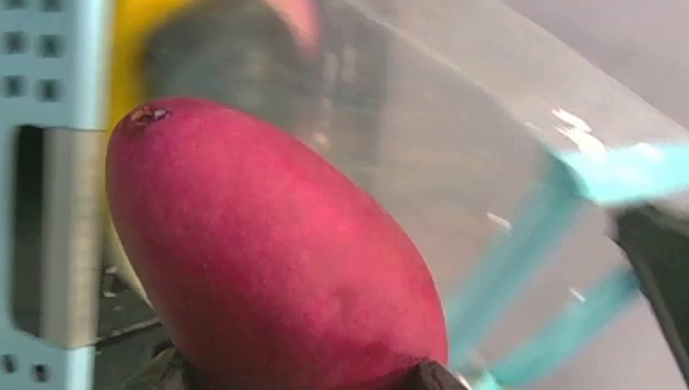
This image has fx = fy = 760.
Input: Need depth of the spot at pixel (227, 308) from the camera.
Output: Approximately 0.118 metres
Input: Need depth of the spot at pixel (180, 243) from the camera.
Output: Approximately 0.116 metres
Input: Need depth of the spot at pixel (652, 43) from the camera.
Output: Approximately 0.669 metres
